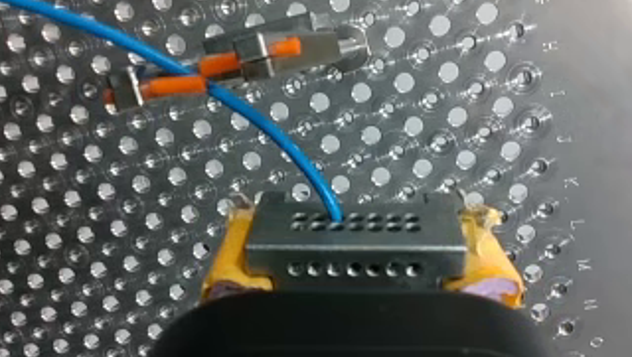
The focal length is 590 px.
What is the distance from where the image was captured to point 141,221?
0.31 meters

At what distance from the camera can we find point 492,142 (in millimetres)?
263

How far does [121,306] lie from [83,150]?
8.6 centimetres

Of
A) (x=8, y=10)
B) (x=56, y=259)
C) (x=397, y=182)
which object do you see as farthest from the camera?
(x=56, y=259)

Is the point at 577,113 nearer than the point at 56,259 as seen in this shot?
Yes

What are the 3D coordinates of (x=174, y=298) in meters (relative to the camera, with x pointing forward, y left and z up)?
(0.320, 0.075, -0.064)

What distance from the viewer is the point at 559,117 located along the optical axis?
0.25 m

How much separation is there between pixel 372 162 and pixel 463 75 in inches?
2.25

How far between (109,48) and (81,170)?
0.215 ft

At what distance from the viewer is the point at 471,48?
0.838 feet

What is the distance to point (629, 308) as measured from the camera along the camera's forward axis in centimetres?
26.7

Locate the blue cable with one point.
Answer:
[273, 133]

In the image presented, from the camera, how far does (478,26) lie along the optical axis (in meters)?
0.25

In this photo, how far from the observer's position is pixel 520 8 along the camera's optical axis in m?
0.25

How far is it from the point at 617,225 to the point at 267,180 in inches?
6.46

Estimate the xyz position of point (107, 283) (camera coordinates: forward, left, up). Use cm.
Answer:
(32.6, 11.2, -5.7)

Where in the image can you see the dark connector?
[352, 241]

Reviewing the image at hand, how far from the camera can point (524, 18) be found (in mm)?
248

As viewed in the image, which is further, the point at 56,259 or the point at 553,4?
the point at 56,259
